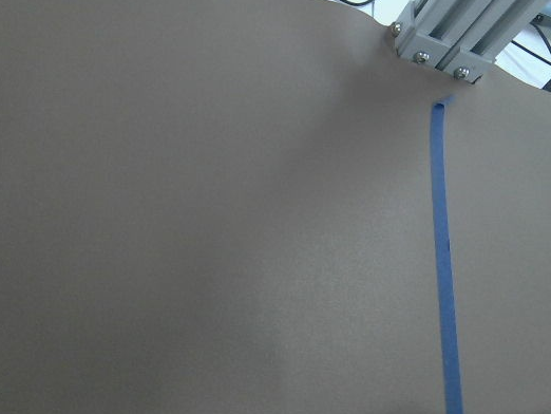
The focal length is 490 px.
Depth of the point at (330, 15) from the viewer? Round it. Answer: 13 inches
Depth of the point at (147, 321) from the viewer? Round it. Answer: 8 inches
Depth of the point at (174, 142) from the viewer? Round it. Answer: 10 inches
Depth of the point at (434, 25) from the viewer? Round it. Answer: 12 inches
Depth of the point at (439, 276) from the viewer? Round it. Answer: 11 inches
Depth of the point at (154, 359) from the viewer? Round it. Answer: 8 inches
